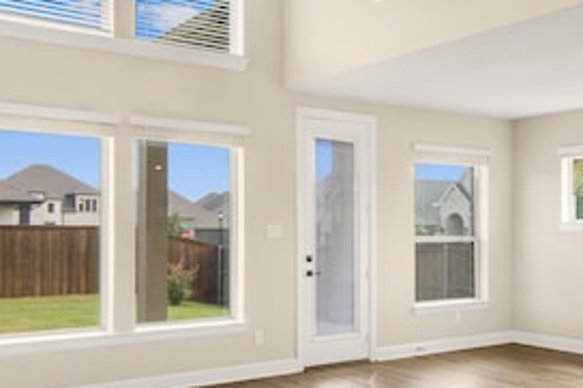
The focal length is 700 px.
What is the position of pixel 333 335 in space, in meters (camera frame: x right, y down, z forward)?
(0.43, 1.45, 7.15)

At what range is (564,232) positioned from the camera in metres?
7.95

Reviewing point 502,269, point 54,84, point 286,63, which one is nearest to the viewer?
point 54,84

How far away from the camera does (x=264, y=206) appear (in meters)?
6.69

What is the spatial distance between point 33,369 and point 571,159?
600 cm

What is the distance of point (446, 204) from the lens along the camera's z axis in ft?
26.7

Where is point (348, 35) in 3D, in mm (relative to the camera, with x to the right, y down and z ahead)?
(491, -1354, 5990)

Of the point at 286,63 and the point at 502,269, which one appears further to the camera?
the point at 502,269

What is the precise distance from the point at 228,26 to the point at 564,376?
4.60m

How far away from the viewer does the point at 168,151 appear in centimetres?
625

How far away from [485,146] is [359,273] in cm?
237

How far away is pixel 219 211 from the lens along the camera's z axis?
258 inches

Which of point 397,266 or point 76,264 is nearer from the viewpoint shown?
point 76,264

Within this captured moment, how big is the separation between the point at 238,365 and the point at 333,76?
278 cm

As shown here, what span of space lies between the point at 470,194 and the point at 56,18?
16.4 feet

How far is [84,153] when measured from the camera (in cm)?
587

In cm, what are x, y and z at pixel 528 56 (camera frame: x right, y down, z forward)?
(182, -105, 533)

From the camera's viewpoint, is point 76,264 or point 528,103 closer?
point 76,264

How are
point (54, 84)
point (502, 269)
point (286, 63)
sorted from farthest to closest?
point (502, 269), point (286, 63), point (54, 84)

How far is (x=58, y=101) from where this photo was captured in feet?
18.6

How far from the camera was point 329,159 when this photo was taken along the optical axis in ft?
23.7

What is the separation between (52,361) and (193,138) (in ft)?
7.24

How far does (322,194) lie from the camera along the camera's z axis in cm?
717
